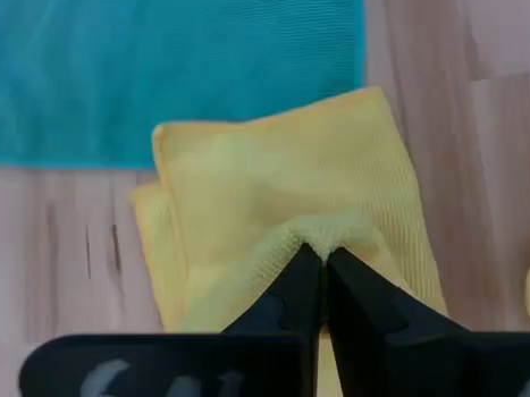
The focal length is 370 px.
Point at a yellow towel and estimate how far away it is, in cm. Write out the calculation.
Location: (289, 179)
Edges: (143, 245), (418, 198)
Apparent span = sqrt((418 - 143)**2 + (245 - 198)**2) = 279 px
Real span ~ 15.4 cm
Distance from the camera = focal length * real span / apparent span = 370 * 15.4 / 279 = 20.4 cm
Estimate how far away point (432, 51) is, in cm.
18.8
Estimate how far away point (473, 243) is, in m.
0.178
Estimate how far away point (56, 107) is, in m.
0.241
